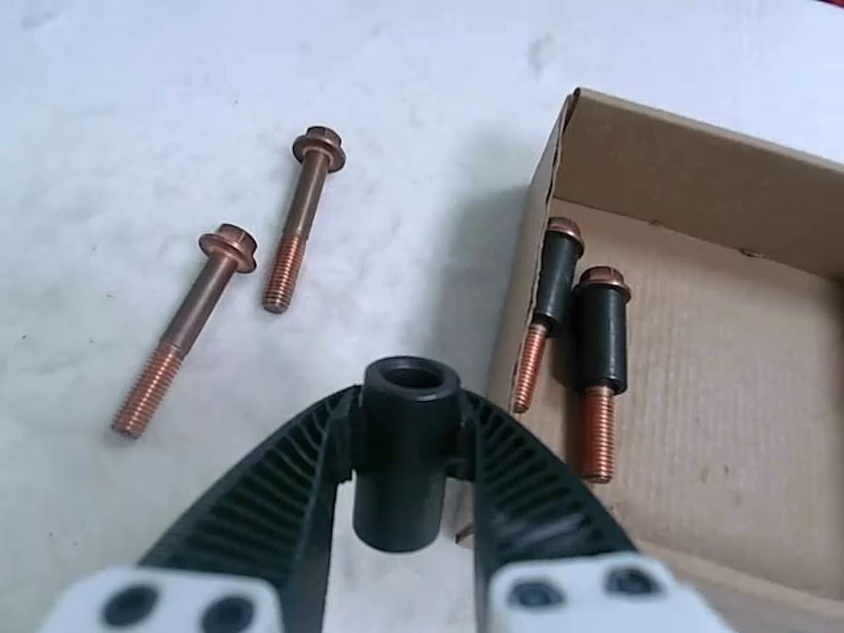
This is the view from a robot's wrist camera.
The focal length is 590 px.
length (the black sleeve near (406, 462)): 1.6in
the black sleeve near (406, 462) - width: 0.8in
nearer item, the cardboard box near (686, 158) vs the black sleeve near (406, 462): The black sleeve
